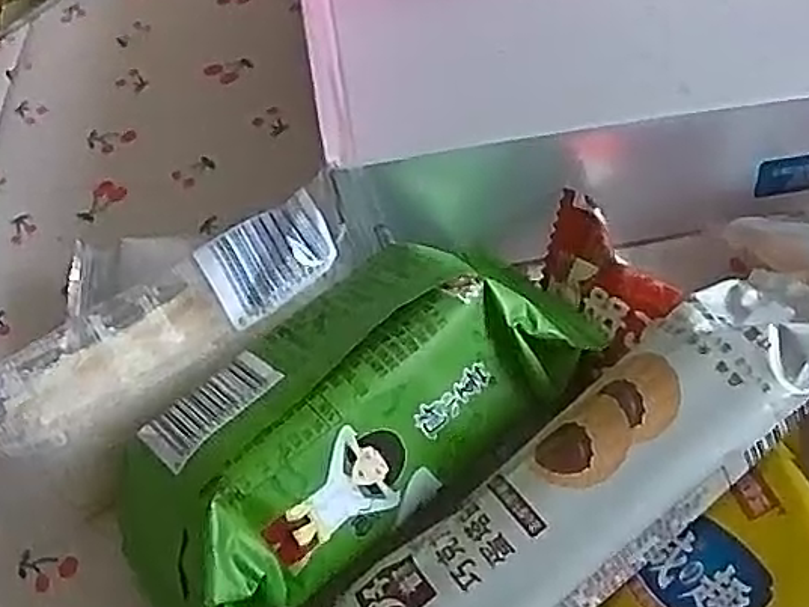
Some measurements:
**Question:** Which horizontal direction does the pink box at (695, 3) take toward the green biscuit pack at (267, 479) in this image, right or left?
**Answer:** left

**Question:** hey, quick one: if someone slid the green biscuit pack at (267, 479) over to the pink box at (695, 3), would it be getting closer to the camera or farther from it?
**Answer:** farther

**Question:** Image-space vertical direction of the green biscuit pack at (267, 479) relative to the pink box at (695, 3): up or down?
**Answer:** down

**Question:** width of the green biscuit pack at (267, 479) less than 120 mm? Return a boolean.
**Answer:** true

